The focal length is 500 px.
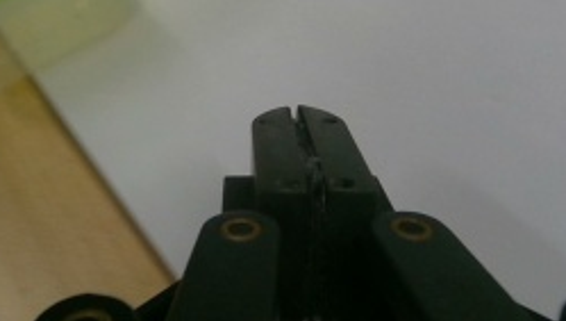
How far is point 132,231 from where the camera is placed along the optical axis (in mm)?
175

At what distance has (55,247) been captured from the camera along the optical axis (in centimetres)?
17.5

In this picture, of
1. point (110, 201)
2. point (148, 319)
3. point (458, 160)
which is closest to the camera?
point (148, 319)

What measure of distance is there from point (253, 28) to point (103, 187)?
82 millimetres

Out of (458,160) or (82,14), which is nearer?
(458,160)

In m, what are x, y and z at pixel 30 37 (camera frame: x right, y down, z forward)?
(-0.103, -0.050, 0.191)

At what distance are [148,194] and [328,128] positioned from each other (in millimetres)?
84

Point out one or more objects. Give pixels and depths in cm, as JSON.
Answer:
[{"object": "wooden strip", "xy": [32, 199], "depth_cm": 18.3}]

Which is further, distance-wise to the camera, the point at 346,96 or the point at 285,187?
the point at 346,96

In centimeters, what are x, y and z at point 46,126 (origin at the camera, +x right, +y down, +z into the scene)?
(-9.6, -1.4, 19.5)

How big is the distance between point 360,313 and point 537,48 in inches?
5.06

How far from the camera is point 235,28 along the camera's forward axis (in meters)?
0.183

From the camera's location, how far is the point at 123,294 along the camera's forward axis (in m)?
0.167

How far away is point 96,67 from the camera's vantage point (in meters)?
0.183

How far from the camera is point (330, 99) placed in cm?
16.8

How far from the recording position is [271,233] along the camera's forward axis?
72mm

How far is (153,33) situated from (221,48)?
0.097ft

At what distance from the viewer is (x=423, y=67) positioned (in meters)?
0.169
